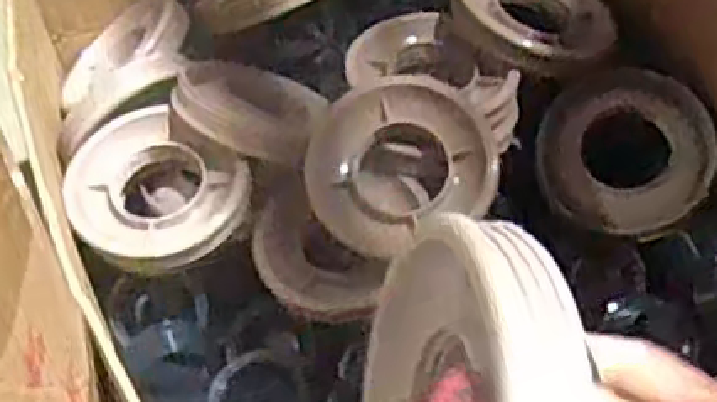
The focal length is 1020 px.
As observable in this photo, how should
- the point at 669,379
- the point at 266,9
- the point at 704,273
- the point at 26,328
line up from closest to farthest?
1. the point at 669,379
2. the point at 26,328
3. the point at 704,273
4. the point at 266,9

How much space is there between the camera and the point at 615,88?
0.730 meters

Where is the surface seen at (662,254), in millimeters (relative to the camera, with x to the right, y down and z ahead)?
(211, 37, 705)

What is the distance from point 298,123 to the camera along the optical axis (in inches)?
28.91

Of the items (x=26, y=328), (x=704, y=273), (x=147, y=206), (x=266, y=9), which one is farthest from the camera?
(x=266, y=9)

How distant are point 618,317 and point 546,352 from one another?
1.570ft

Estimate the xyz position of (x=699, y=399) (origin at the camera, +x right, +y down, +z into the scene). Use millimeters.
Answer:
(100, 58, 296)

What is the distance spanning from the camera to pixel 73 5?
836mm

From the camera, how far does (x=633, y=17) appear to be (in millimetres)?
798

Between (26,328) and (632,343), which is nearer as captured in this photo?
(632,343)

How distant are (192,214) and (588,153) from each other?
281 millimetres

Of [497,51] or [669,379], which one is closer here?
[669,379]

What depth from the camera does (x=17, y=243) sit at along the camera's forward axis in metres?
0.406

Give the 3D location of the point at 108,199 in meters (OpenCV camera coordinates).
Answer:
(-0.171, -0.001, 0.705)

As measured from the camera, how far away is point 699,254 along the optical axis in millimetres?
693

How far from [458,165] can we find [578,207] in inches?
3.91

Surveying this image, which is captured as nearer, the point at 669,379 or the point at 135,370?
the point at 669,379

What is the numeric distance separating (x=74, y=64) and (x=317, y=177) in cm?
30.0

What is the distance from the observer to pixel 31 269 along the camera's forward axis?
1.403ft

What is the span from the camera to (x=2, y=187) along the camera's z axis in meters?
0.389

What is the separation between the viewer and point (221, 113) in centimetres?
72.3

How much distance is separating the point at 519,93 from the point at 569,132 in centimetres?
5.0

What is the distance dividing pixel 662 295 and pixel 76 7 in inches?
20.04
